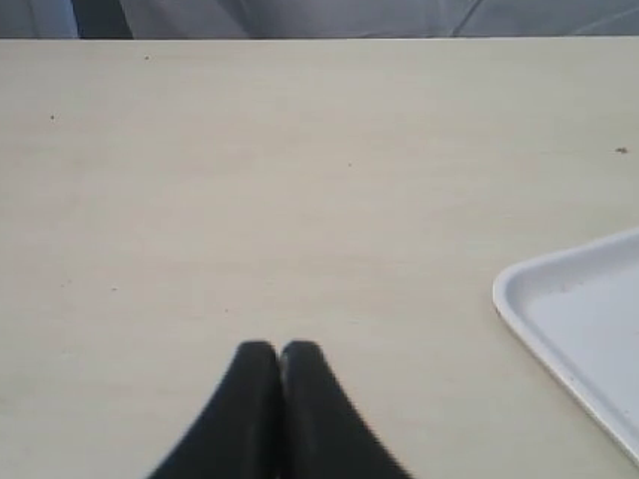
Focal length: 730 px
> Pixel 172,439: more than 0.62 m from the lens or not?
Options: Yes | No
No
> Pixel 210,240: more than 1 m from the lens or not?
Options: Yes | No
No
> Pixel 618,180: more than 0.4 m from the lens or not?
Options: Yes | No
Yes
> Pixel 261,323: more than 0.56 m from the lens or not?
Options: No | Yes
No
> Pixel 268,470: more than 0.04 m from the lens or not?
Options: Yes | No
Yes
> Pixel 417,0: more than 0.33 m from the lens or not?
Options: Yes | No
Yes
